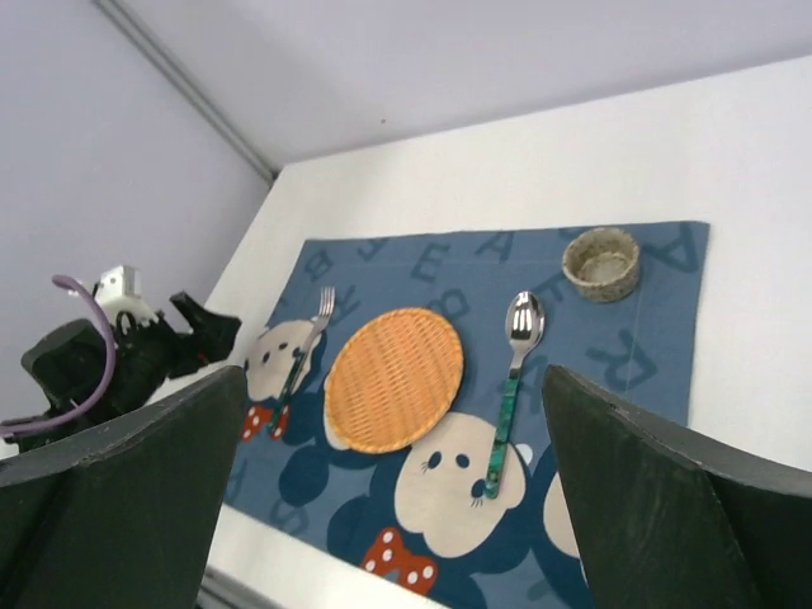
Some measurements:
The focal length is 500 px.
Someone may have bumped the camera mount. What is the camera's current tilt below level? approx. 44°
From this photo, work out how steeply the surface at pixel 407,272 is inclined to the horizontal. approx. 0°
